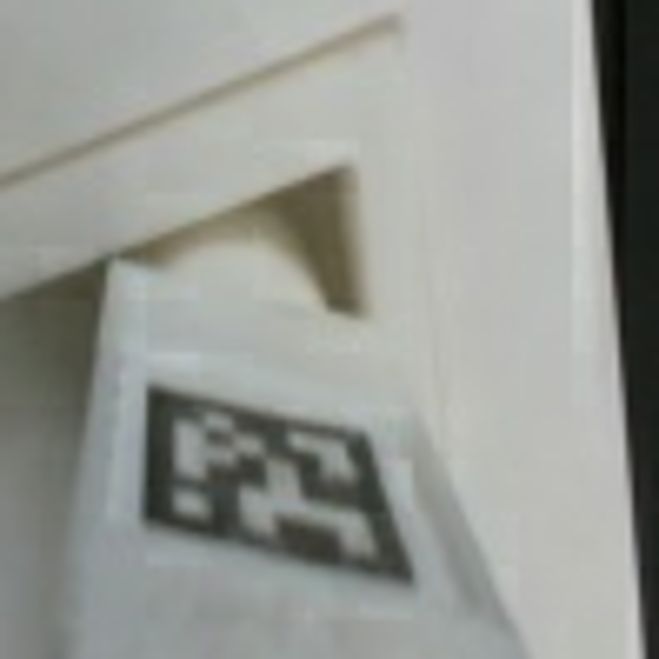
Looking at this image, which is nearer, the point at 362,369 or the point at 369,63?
the point at 362,369

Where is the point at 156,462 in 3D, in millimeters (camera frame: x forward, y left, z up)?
(73, 12, -5)

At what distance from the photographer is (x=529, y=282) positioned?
0.401 ft

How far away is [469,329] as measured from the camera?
122mm

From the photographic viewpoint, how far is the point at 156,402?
80 mm

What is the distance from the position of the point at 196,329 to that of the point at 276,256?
0.082ft

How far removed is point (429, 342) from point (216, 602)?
2.41 inches

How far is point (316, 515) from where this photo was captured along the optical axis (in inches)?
2.88

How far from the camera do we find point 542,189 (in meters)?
0.12

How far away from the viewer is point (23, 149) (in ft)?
0.37

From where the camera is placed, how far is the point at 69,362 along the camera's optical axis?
14.4 centimetres

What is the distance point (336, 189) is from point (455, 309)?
0.61 inches

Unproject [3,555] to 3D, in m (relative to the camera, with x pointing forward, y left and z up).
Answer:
(0.146, 0.046, -0.018)

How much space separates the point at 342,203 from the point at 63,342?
4.6 centimetres

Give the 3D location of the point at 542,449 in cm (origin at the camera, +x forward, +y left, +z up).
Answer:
(12.5, -2.4, -0.8)

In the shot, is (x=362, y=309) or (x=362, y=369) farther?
(x=362, y=309)

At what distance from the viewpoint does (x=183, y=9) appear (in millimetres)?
113

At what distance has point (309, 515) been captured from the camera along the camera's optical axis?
0.07 metres
